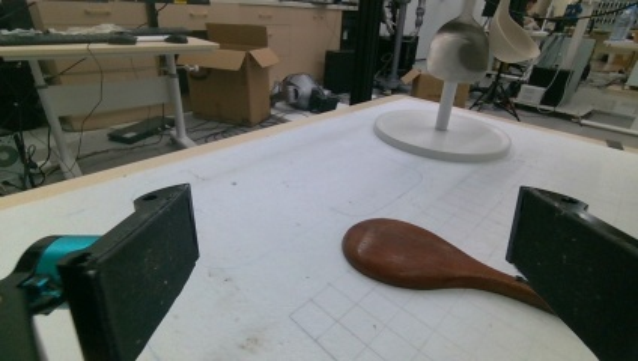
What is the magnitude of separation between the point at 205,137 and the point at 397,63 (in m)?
2.550

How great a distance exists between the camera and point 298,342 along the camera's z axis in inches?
7.55

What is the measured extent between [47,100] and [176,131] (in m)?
0.604

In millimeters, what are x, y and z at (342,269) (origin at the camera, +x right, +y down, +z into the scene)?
(17, 68, 247)

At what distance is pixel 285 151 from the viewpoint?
0.442 m

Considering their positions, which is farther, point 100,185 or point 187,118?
point 187,118

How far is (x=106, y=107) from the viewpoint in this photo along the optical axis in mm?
1669

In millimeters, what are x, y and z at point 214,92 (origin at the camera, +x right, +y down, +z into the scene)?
(-745, -624, 2314)

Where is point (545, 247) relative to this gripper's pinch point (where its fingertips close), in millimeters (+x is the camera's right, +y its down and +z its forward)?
(47, 9, -32)

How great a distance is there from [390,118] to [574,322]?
0.511m

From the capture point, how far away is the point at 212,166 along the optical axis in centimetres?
39.2

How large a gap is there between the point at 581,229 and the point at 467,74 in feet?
1.347

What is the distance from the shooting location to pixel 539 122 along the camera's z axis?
2879 mm

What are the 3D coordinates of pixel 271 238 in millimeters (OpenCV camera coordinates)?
(-40, 49, 277)

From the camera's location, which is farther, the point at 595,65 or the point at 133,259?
the point at 595,65

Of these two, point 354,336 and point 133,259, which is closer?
point 133,259

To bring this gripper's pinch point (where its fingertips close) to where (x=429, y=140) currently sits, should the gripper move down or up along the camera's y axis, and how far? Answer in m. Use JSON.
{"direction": "up", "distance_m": 0.065}

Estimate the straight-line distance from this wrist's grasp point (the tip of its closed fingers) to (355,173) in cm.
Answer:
28.0

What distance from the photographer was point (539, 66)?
3164 millimetres

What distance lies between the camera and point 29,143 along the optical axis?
5.830 ft

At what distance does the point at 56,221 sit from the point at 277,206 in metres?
0.192

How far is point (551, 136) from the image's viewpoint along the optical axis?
558 millimetres

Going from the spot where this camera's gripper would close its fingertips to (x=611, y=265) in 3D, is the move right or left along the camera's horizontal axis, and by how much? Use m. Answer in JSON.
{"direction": "right", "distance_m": 0.047}

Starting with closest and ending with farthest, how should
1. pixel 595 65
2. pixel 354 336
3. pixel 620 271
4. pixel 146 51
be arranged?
pixel 620 271 → pixel 354 336 → pixel 146 51 → pixel 595 65

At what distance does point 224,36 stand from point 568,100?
3.328m

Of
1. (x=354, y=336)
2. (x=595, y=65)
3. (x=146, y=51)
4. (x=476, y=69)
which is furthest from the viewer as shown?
(x=595, y=65)

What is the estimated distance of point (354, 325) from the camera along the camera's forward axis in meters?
0.204
